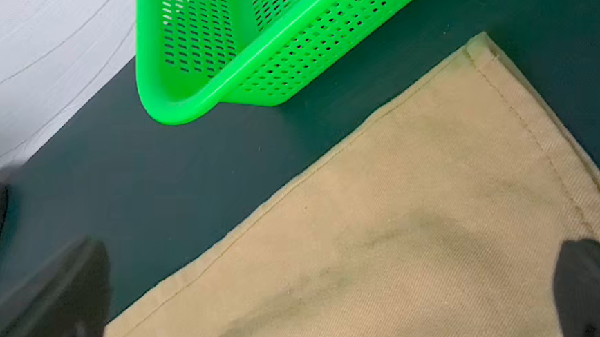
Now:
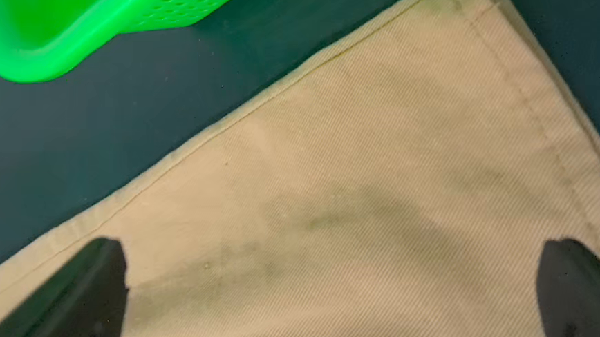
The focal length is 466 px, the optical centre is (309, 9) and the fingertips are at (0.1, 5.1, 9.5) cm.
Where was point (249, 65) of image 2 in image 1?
[323, 131]
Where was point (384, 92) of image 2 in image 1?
[425, 134]
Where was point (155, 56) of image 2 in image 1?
[249, 135]
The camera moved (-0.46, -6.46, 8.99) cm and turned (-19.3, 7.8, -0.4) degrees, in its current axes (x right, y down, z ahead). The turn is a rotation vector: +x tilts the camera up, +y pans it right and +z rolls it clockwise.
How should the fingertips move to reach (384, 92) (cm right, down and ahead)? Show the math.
Same point in image 1: (425, 134)
Lens distortion: small
Corrected for the turn = (425, 134) rotated by (19.3, -7.8, 0.4) degrees = (356, -27)
Parallax in y = -27 - 92 = -119 px
Pixels from centre = -27 - 9 = -36 px
Depth = (focal length * move down - pixels from centre * move ahead) / parallax = (466 * (-6.46) - (-36) * 8.99) / (-119) = (-3010.36 - (-323.64)) / (-119) = -2686.72 / (-119) = 22.6 cm
Right of the camera: about 3.6 cm
Down from the camera: about 3.8 cm
Offset = (right, down, depth) - fingertips = (3.6, 3.8, 22.6) - (0.1, 5.1, 9.5) = (3.5, -1.3, 13.1) cm
Between the fingers? no
